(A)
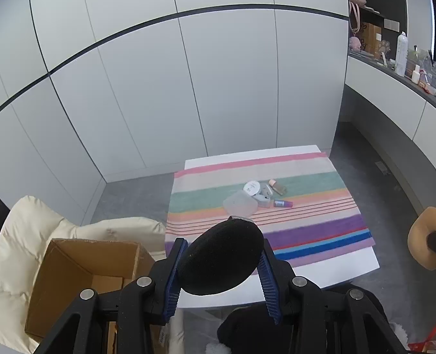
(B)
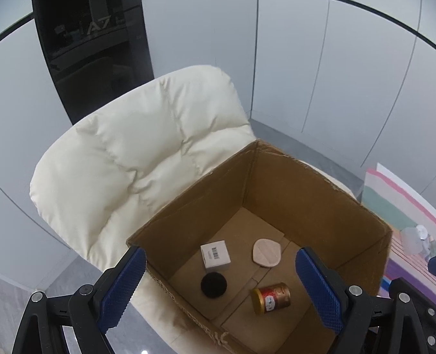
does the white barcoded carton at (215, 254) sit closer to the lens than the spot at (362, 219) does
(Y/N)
N

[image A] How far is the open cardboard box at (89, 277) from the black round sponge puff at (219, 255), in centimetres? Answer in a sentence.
The actual distance between the open cardboard box at (89, 277) and the black round sponge puff at (219, 255) is close to 63.4 centimetres.

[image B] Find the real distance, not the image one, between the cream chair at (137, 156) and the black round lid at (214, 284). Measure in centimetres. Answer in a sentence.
From the cream chair at (137, 156) to the black round lid at (214, 284) it is 30.0 centimetres.

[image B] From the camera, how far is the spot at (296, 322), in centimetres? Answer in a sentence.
The distance between the lens and the spot at (296, 322) is 30.9 centimetres.

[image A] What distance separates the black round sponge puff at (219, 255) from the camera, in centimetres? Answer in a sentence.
The range from the camera to the black round sponge puff at (219, 255) is 9.0 centimetres.

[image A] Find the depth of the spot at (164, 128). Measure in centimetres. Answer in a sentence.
From the lens, the spot at (164, 128) is about 119.1 centimetres away.

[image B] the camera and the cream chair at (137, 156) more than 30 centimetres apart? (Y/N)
Y

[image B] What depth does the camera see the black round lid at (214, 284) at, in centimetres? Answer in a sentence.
Measured from the camera, the black round lid at (214, 284) is 36.0 centimetres away.

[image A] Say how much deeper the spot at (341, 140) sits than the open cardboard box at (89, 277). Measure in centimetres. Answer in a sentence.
The depth of the spot at (341, 140) exceeds that of the open cardboard box at (89, 277) by 101.7 centimetres.

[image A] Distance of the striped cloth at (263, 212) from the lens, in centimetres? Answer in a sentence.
The striped cloth at (263, 212) appears at a camera distance of 56.2 centimetres.

